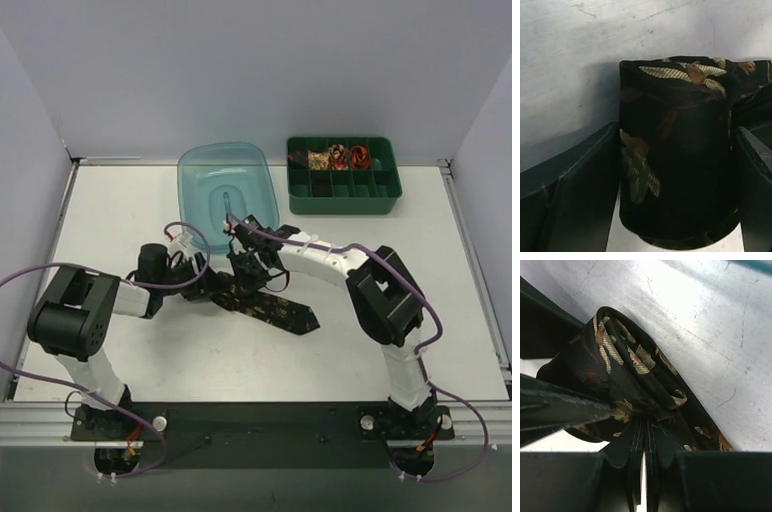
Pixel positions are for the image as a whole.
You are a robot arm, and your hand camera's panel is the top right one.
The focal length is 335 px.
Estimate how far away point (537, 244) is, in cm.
6.9
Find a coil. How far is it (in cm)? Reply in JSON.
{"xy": [676, 158], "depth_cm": 11.9}
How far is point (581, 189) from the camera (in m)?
0.10
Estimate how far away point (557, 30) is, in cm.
12.7
